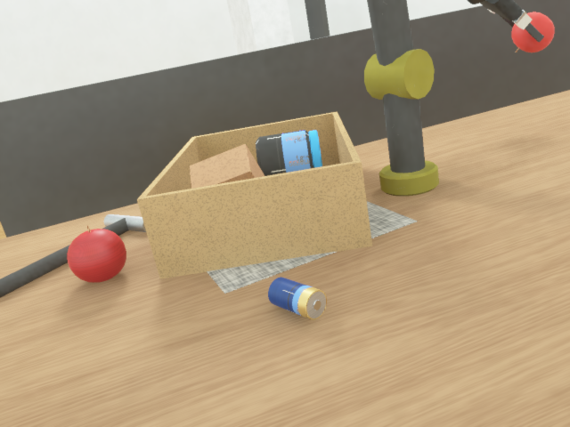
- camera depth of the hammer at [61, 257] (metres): 0.827
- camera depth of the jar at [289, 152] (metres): 0.829
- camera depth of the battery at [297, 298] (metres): 0.551
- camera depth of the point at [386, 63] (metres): 0.806
